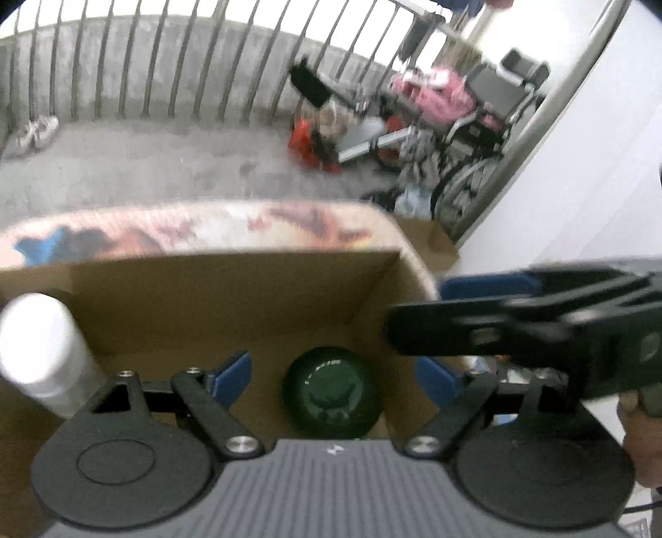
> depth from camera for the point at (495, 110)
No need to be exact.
127cm or so.
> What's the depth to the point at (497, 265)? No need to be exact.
Somewhere near 117cm.
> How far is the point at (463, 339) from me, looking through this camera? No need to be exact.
The point at (463, 339) sits about 9cm away.
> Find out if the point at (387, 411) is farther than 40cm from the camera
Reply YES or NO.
NO
